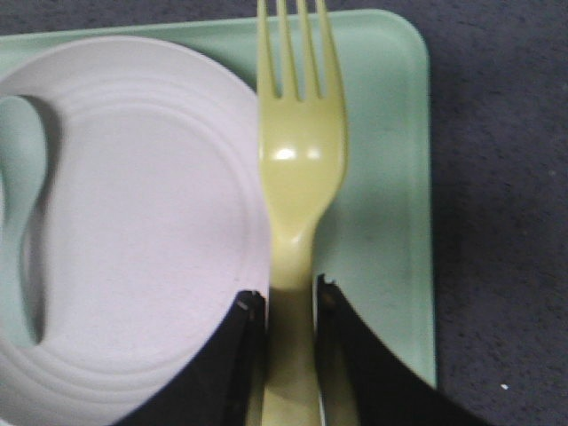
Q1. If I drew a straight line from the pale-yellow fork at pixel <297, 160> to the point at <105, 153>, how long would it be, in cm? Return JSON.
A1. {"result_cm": 19.5}

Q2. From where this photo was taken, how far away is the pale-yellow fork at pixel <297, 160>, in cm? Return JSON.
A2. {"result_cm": 11.4}

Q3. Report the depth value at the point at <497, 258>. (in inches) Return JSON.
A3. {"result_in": 9.8}

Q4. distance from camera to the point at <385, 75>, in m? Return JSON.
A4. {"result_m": 0.261}

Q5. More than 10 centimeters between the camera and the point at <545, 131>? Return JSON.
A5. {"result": true}

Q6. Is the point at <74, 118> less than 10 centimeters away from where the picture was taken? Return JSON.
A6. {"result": false}

